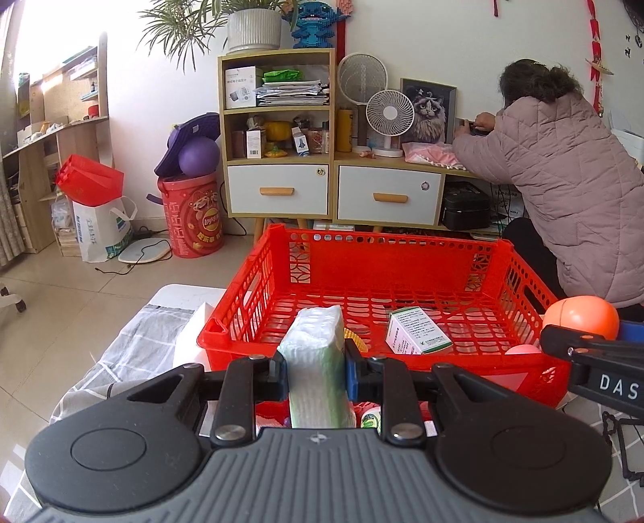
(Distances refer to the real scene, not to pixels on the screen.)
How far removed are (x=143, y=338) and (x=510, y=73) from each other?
0.97 metres

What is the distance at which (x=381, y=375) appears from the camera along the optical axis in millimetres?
99

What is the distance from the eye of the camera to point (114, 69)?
3.300 ft

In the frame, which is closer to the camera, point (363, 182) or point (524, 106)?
point (524, 106)

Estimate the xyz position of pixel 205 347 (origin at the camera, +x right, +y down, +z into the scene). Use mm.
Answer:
(-92, 62, 229)

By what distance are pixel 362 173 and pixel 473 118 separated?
0.64 metres

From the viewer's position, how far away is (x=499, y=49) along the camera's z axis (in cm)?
86.5

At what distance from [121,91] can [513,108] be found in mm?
1654

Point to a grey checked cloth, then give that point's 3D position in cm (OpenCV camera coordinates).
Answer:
(133, 334), at (-26.6, 9.0, 36.9)

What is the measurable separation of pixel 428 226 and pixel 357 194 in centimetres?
29.4

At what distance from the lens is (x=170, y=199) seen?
1101 millimetres

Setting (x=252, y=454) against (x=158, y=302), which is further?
(x=158, y=302)

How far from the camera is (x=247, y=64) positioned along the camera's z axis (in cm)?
86.9

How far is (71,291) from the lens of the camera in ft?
3.30

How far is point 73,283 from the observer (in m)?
1.05

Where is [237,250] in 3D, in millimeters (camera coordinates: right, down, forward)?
(-350, -96, 1287)

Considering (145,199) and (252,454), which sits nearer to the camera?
(252,454)

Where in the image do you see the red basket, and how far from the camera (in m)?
(403, 250), 0.433 m

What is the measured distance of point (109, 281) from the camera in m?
1.07
